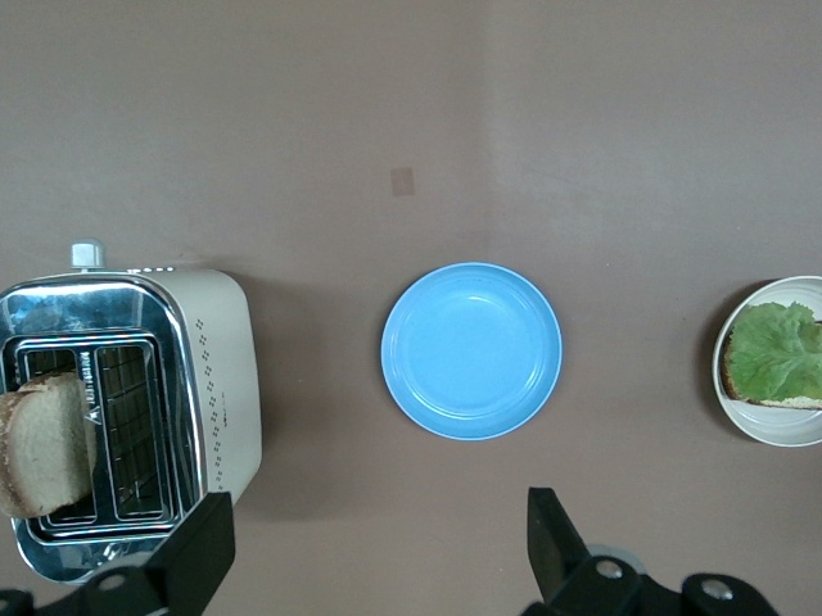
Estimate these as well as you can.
Q1. is the blue plate at (472, 348) left or right of the toaster in this picture?
A1. right

Q2. Determine whether a 600 mm forward translation of the gripper moves the fingertips beyond the point level with the toaster. (Y/N)
A2. Y.

Q3. Is advancing the gripper 300 mm enough to take its fingertips past the blue plate at (472, 348)? (Y/N)
A3. N.

